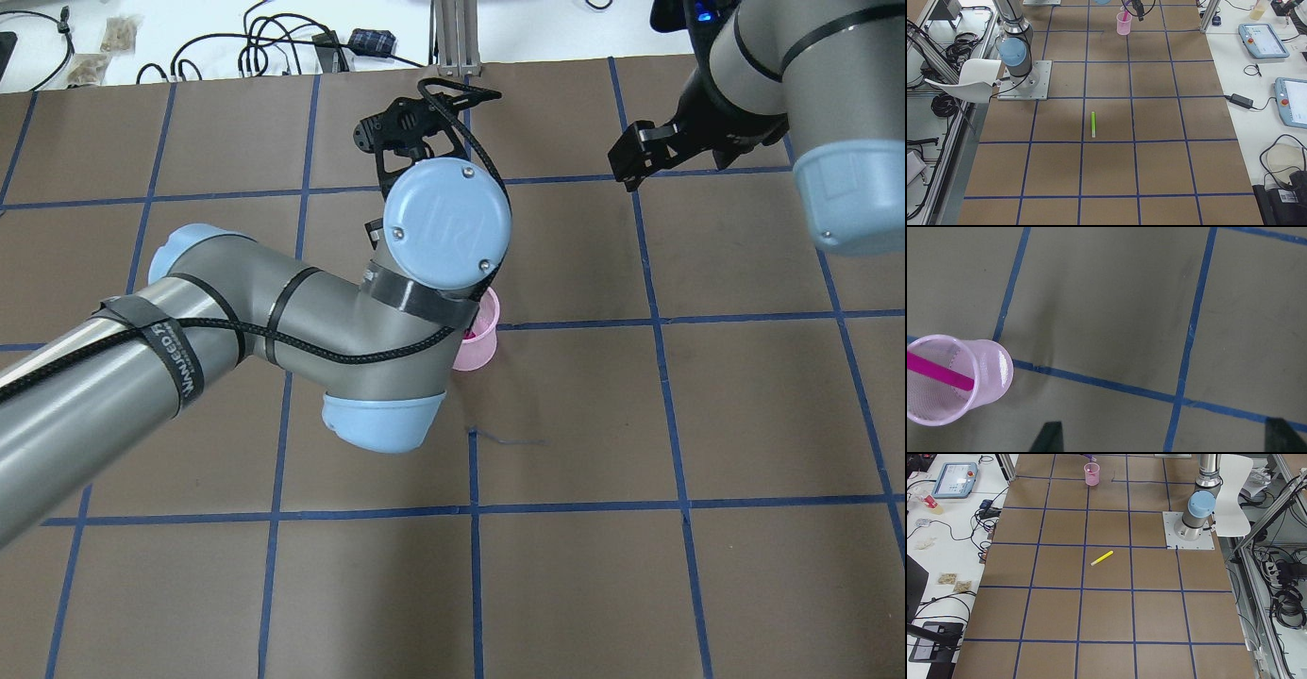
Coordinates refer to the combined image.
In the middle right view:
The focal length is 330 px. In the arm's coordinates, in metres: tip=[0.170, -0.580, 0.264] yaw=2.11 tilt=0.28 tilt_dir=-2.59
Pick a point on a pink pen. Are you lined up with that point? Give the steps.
Pink pen: at (939, 372)
Spot straight below the gripper: (1149, 388)
Gap right in the image ~ -0.222 m
Gap up in the image ~ 0.026 m
Image right, in the arm's axes = (cos(yaw), sin(yaw)) = (cos(2.11), sin(2.11)) = (-0.513, 0.858)
Image up, in the arm's axes = (-sin(yaw), cos(yaw)) = (-0.858, -0.513)
Move = gap right * image right + gap up * image up = -0.222 * (-0.513, 0.858) + 0.026 * (-0.858, -0.513) = (0.092, -0.204) m
New position = tip + move = (0.170, -0.580) + (0.092, -0.204) = (0.262, -0.784) m
Distance to move = sqrt(0.092**2 + (-0.204)**2) = 0.224 m
Lined up (within 0.02 m)? 0.224 >= 0.02, so no
